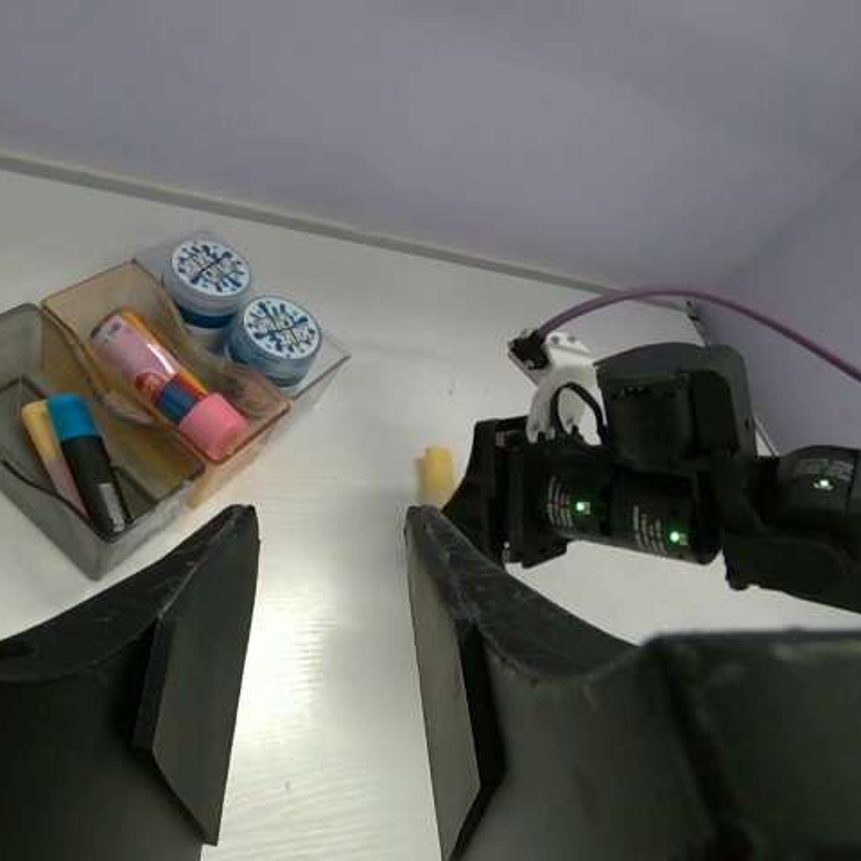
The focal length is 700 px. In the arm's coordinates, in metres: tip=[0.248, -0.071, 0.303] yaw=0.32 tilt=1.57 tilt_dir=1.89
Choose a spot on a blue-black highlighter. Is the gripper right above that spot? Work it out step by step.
Blue-black highlighter: at (83, 447)
Going straight down, the gripper lands at: (119, 804)
Gap right in the image: about -0.066 m
Gap up in the image: about 0.191 m
Image right, in the arm's axes = (cos(yaw), sin(yaw)) = (cos(0.32), sin(0.32)) = (0.949, 0.315)
Image up, in the arm's axes = (-sin(yaw), cos(yaw)) = (-0.315, 0.949)
Move = gap right * image right + gap up * image up = -0.066 * (0.949, 0.315) + 0.191 * (-0.315, 0.949) = (-0.123, 0.160) m
New position = tip + move = (0.248, -0.071) + (-0.123, 0.160) = (0.125, 0.089) m
Distance to move = sqrt((-0.123)^2 + 0.160^2) = 0.202 m
Lined up (within 0.02 m)? 0.202 >= 0.02, so no
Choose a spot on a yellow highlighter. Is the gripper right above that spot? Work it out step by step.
Yellow highlighter: at (34, 413)
Going straight down, the gripper lands at: (119, 804)
Gap right in the image: about -0.101 m
Gap up in the image: about 0.216 m
Image right, in the arm's axes = (cos(yaw), sin(yaw)) = (cos(0.32), sin(0.32)) = (0.949, 0.315)
Image up, in the arm's axes = (-sin(yaw), cos(yaw)) = (-0.315, 0.949)
Move = gap right * image right + gap up * image up = -0.101 * (0.949, 0.315) + 0.216 * (-0.315, 0.949) = (-0.164, 0.173) m
New position = tip + move = (0.248, -0.071) + (-0.164, 0.173) = (0.084, 0.102) m
Distance to move = sqrt((-0.164)^2 + 0.173^2) = 0.238 m
Lined up (within 0.02 m)? 0.238 >= 0.02, so no
